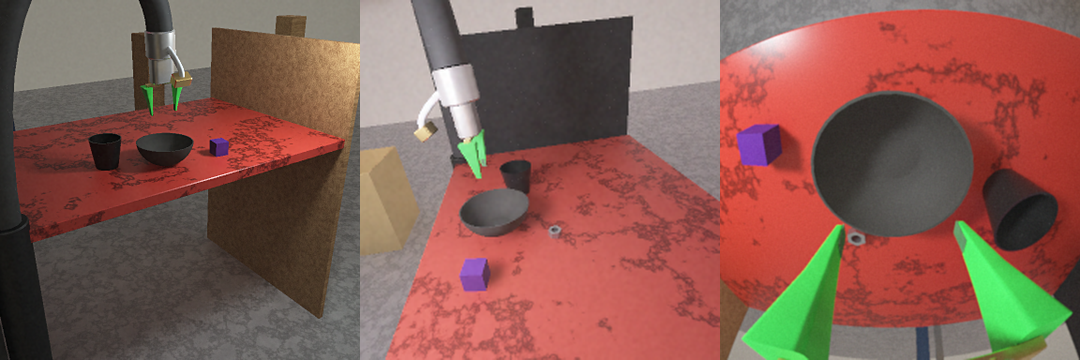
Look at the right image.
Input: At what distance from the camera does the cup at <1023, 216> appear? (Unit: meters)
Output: Somewhere near 0.250 m.
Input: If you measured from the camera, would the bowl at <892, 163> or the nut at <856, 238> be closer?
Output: The bowl is the nearer one.
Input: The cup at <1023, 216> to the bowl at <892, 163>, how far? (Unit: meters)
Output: Straight line: 0.190 m.
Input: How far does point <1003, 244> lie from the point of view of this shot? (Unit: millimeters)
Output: Maybe 225 mm.
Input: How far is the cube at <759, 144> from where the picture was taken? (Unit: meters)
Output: That's 0.194 m.
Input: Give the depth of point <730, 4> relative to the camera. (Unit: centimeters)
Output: 55.2 cm or so.
